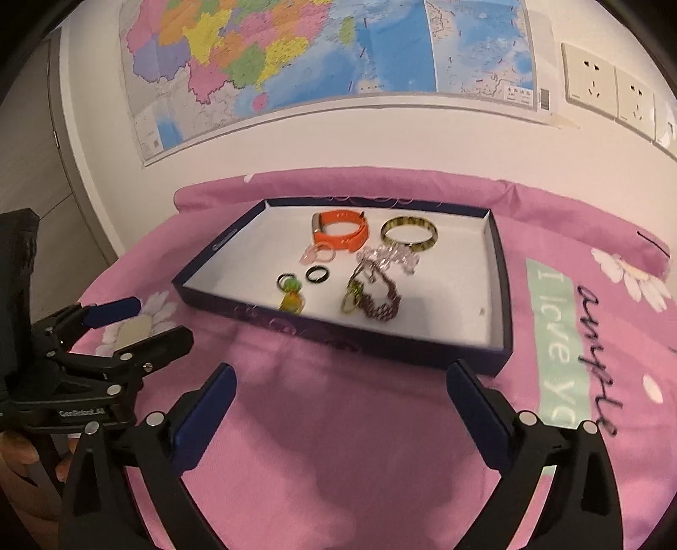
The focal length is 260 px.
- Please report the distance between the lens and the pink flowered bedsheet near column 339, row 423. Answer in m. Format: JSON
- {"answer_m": 0.141}
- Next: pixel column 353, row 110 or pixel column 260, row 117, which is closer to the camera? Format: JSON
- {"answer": "pixel column 353, row 110"}
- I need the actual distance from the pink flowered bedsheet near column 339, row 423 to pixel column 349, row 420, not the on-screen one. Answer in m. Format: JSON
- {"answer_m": 0.006}
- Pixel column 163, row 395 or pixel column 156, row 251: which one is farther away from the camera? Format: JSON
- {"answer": "pixel column 156, row 251"}
